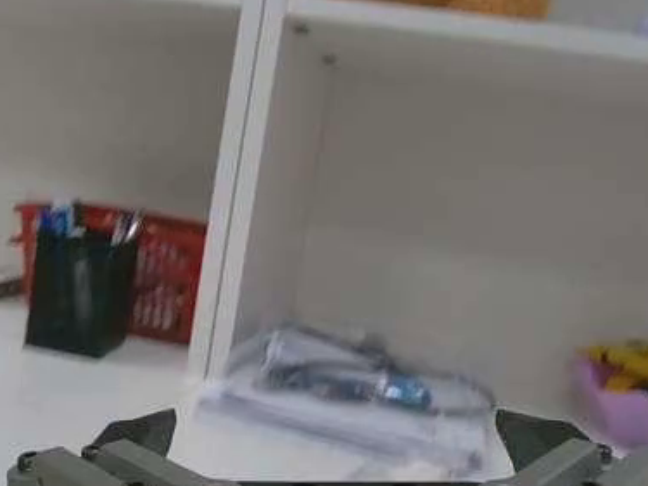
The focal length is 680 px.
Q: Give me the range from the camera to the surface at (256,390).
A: Estimated at 55.2cm.
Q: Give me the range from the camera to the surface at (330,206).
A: Estimated at 81.9cm.
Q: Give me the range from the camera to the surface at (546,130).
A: Estimated at 76.6cm.
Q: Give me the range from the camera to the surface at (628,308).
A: Estimated at 76.0cm.
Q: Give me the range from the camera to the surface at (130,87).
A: Estimated at 86.1cm.
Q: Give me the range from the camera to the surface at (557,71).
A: Estimated at 62.3cm.
